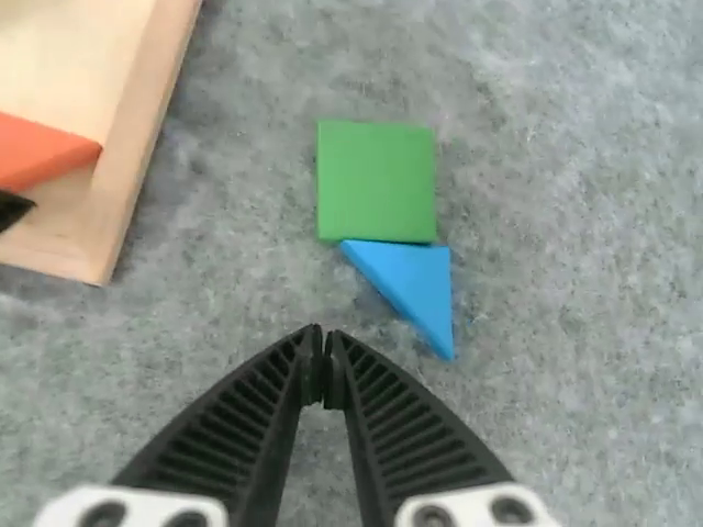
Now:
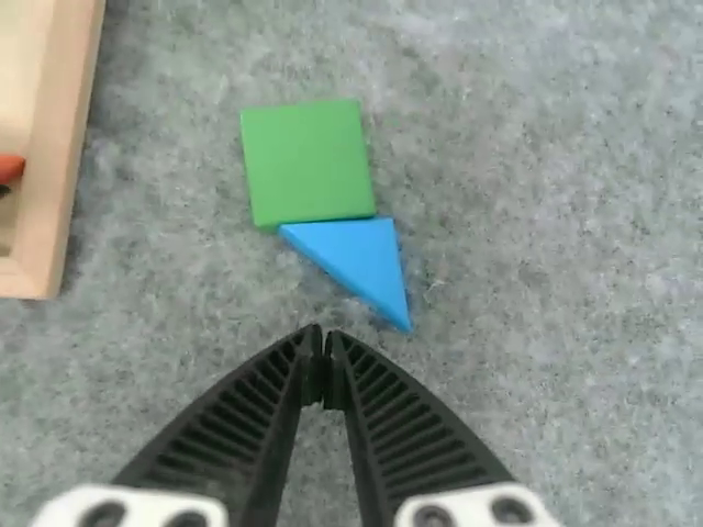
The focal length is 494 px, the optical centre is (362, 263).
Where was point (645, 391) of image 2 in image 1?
[663, 451]
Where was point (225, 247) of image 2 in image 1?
[286, 253]
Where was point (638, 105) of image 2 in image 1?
[691, 171]
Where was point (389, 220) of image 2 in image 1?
[446, 249]
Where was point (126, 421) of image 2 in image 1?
[170, 410]
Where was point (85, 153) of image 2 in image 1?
[163, 143]
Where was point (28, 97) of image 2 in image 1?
[119, 79]
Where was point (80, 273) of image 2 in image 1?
[145, 260]
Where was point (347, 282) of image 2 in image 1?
[398, 305]
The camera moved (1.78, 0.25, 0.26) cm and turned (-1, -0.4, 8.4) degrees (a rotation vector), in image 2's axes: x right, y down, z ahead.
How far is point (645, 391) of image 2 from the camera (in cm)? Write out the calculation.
In image 1: (663, 451)
Lens distortion: small
Without the rotation = (663, 451) rotated by (1, 0.4, -8.4) degrees = (690, 396)
Parallax in x = 690 - 645 = 45 px
Pixels from centre = 690 - 362 = 328 px
Depth = (focal length × move right - pixels from centre × move ahead) / parallax = (494 × 1.78 - 328 × 0.26) / 45 = (879.32 - 85.28) / 45 = 794.04 / 45 = 17.6 cm
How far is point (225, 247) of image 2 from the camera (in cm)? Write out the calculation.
In image 1: (286, 253)
Lens distortion: small
Without the rotation = (286, 253) rotated by (1, 0.4, -8.4) degrees = (288, 255)
Parallax in x = 288 - 225 = 63 px
Pixels from centre = 288 - 362 = -74 px
Depth = (focal length × move right - pixels from centre × move ahead) / parallax = (494 × 1.78 - (-74) × 0.26) / 63 = (879.32 - (-19.24)) / 63 = 898.56 / 63 = 14.3 cm
